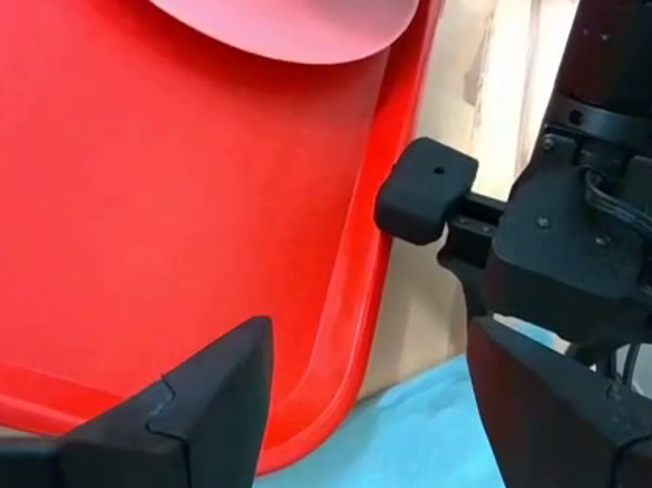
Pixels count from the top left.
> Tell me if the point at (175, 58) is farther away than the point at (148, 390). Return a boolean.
True
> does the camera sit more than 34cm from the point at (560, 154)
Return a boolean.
False
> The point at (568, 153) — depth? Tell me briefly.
Approximately 20.6cm.
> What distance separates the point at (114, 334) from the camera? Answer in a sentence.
It's about 22.4cm away.
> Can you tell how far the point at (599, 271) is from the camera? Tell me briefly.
Somewhere near 18.5cm.
